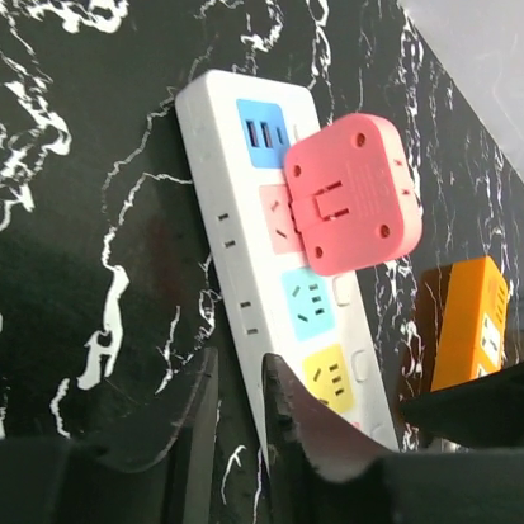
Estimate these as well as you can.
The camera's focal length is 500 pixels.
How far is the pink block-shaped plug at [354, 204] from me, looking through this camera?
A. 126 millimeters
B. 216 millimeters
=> B.
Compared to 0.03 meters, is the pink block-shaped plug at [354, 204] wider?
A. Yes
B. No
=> A.
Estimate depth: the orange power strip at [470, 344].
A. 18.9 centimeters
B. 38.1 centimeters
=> B.
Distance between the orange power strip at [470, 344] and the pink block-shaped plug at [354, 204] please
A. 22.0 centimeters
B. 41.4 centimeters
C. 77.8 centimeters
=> A.
